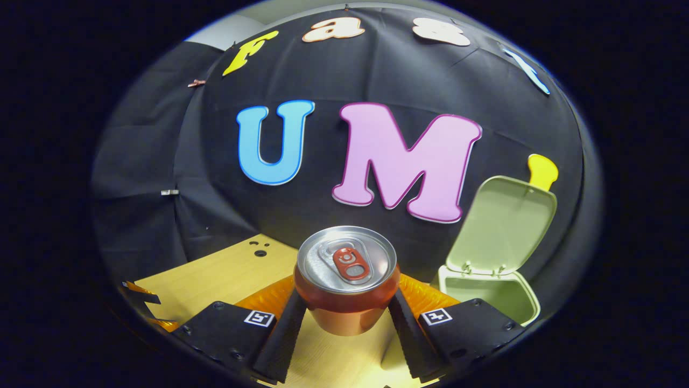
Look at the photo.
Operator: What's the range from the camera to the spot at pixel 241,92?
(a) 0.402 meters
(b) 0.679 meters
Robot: a
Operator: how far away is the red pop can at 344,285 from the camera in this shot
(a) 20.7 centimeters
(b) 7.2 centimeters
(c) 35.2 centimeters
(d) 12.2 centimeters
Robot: b
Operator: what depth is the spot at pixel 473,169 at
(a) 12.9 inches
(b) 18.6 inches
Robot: a
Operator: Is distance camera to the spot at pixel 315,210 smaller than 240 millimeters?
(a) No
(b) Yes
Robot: a
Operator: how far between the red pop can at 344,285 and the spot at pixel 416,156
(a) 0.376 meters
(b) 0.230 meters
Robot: a
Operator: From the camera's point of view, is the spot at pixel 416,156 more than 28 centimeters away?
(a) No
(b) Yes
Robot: b
